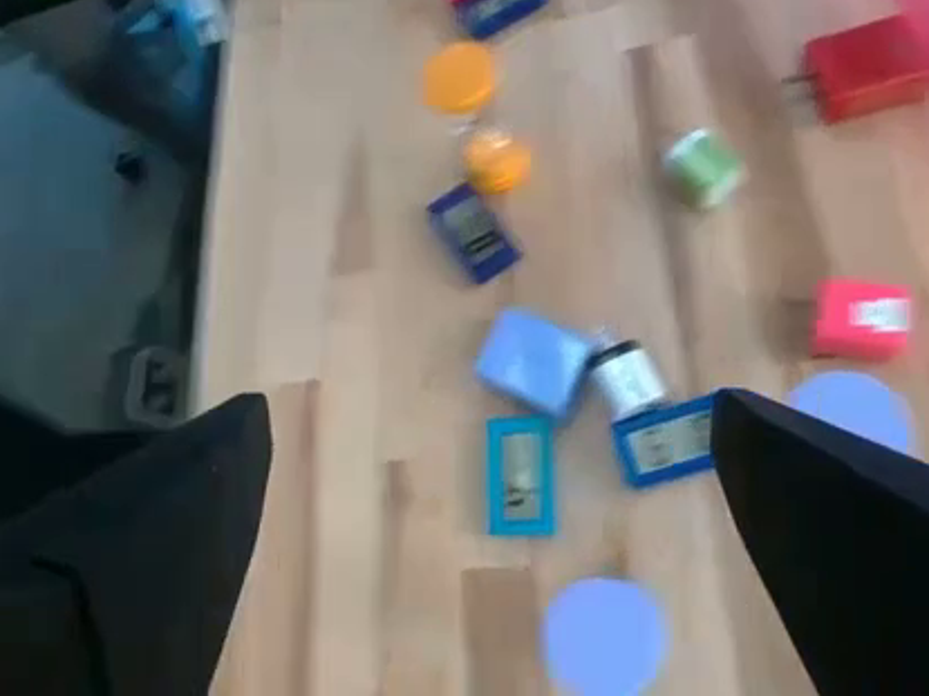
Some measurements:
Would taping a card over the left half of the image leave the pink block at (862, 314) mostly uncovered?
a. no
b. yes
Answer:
b
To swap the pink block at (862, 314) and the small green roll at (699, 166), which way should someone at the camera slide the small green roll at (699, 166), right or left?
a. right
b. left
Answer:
a
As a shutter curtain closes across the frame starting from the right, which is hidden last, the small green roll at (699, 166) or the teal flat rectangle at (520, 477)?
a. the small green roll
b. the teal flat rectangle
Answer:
b
